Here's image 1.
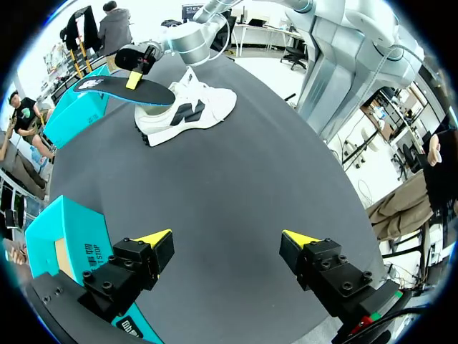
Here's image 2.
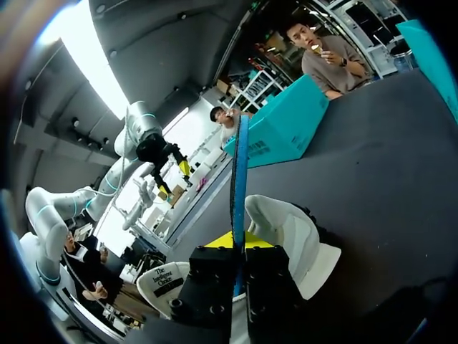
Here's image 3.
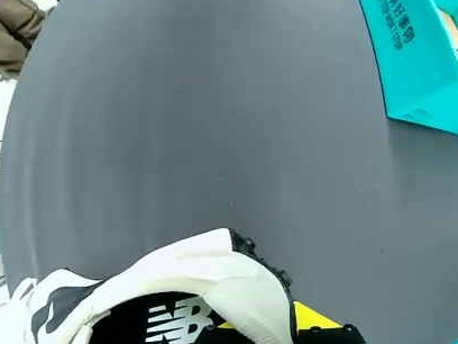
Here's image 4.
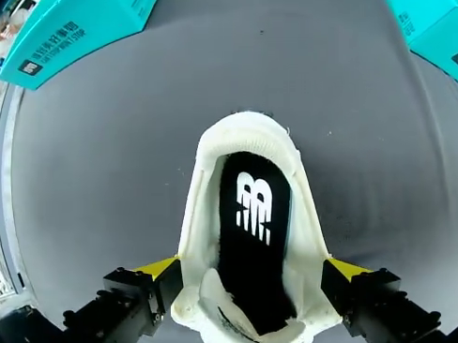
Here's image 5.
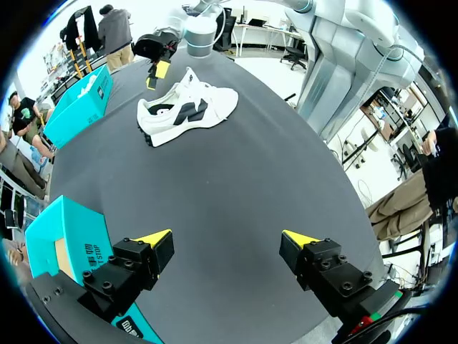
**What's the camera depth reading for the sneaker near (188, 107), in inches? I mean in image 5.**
about 12.9 inches

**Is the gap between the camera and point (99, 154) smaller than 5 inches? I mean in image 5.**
no

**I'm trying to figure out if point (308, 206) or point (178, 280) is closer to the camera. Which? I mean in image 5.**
point (178, 280)

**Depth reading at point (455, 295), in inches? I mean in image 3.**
about 8.4 inches

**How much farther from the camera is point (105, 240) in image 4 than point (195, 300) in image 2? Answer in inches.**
6.7 inches

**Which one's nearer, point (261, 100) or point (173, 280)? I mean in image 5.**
point (173, 280)

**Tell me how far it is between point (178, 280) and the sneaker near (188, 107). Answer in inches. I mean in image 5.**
about 14.9 inches

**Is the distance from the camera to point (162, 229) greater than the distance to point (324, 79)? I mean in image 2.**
yes

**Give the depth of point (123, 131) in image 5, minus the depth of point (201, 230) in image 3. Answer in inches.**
5.0 inches

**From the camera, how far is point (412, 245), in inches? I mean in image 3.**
about 9.2 inches

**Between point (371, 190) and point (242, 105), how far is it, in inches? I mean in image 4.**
about 6.7 inches

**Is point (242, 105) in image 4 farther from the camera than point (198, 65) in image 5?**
no

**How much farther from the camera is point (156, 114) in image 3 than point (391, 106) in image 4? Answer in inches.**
3.9 inches

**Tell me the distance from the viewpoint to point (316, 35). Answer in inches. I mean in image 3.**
about 11.1 inches

